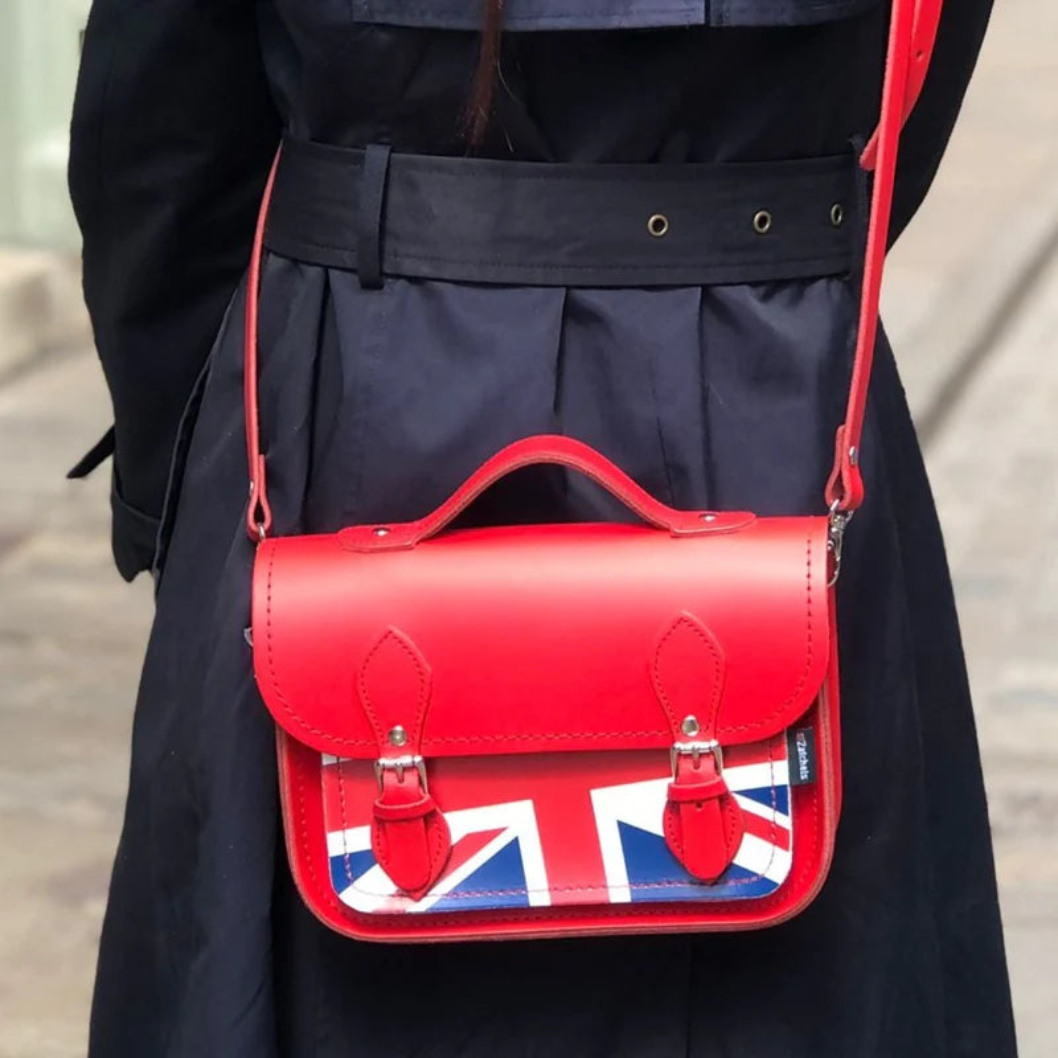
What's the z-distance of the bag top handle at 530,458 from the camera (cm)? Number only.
113.7
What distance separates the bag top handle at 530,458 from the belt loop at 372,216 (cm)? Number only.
14.0
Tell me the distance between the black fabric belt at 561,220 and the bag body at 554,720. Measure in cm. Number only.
21.4
